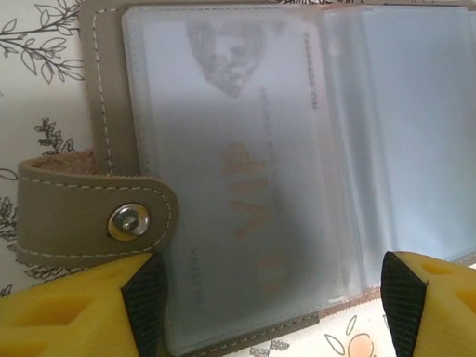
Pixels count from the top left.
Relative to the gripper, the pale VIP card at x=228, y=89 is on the left.
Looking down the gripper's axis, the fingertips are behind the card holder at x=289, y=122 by 0.036 metres.
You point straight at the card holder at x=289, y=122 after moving 0.005 metres to the right and 0.026 metres up.
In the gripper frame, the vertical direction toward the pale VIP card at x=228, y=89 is up.
